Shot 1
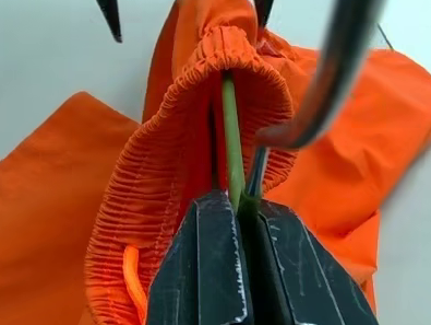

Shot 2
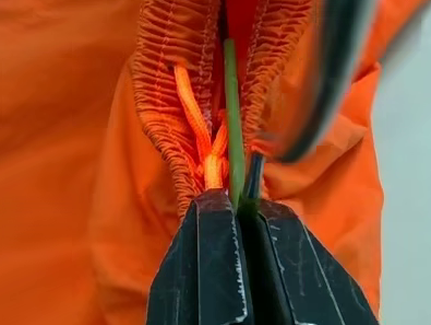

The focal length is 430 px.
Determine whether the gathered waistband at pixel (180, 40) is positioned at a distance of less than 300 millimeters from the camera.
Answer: yep
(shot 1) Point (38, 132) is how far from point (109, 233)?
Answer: 143 millimeters
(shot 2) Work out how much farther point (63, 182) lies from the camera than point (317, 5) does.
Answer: 67 millimeters
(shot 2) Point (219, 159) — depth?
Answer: 117 millimeters
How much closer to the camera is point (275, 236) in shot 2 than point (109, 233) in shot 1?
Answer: 63 millimeters
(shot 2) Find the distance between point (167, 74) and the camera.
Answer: 134 millimeters
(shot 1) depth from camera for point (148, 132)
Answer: 123 millimeters
